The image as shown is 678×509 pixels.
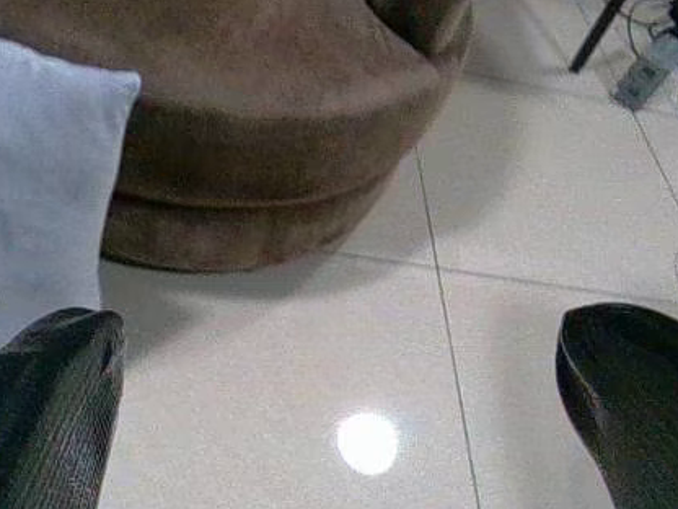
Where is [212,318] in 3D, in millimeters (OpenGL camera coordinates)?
(-181, -92, -935)

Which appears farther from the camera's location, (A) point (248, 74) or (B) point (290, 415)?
(B) point (290, 415)

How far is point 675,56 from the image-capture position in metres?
1.546

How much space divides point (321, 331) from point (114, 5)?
0.523m

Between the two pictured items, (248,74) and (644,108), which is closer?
(248,74)

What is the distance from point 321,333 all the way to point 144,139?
1.352 ft

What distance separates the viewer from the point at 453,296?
1087mm

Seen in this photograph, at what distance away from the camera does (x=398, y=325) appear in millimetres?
1019

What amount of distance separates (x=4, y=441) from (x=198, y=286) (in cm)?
91.7

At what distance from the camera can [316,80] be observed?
27.72 inches

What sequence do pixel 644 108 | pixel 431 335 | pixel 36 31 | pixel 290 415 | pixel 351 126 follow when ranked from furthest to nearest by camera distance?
1. pixel 644 108
2. pixel 431 335
3. pixel 290 415
4. pixel 351 126
5. pixel 36 31

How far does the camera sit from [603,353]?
0.093 metres

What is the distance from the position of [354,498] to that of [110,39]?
60.3 centimetres

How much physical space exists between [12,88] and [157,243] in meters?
0.321

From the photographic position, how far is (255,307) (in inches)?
38.05

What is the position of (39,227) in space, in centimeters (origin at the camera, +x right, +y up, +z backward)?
(-28.1, 2.5, -60.6)

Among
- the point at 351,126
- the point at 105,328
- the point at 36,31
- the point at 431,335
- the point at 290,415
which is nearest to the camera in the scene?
the point at 105,328

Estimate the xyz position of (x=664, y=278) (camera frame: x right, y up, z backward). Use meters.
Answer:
(0.587, -0.044, -1.247)

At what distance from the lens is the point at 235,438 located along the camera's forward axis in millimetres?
839

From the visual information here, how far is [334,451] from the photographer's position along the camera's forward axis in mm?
867

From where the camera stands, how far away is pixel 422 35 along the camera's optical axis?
2.589ft

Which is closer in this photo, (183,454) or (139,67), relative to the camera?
(139,67)

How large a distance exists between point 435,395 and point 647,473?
0.901 metres
